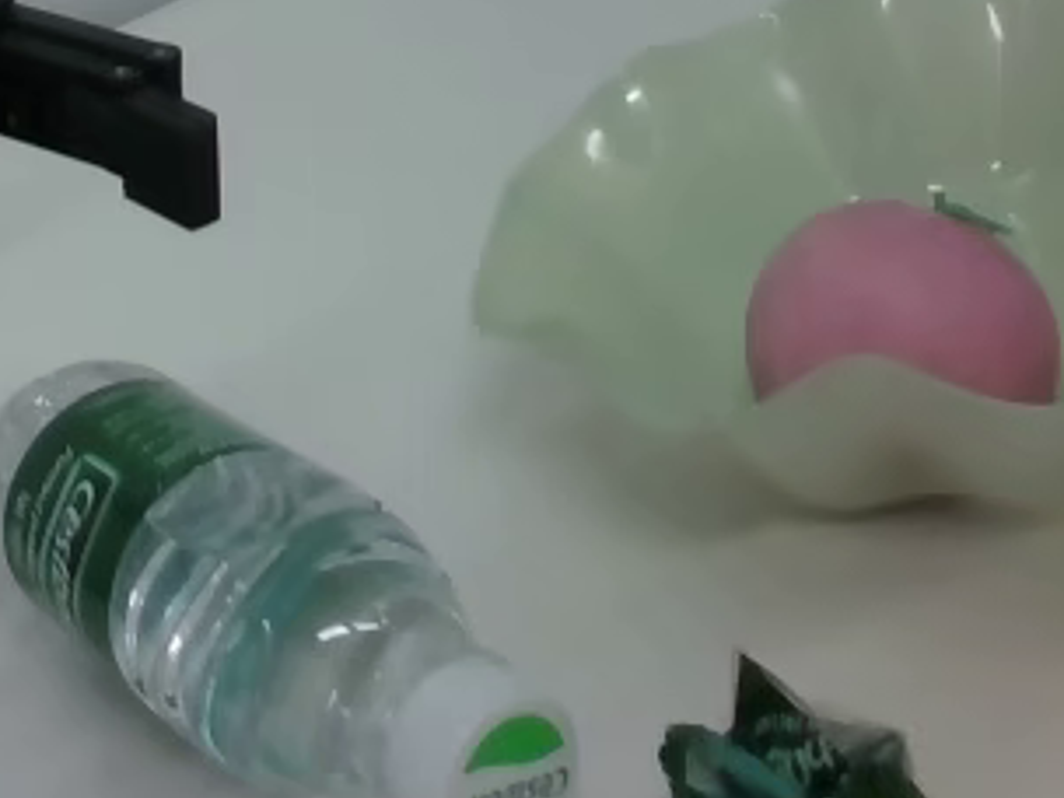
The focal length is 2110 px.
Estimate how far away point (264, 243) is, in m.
0.667
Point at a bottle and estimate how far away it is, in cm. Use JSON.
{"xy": [285, 624], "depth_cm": 39.5}
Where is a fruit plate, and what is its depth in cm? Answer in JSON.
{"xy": [1062, 89], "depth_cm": 54.0}
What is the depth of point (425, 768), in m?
0.363
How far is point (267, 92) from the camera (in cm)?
78.8
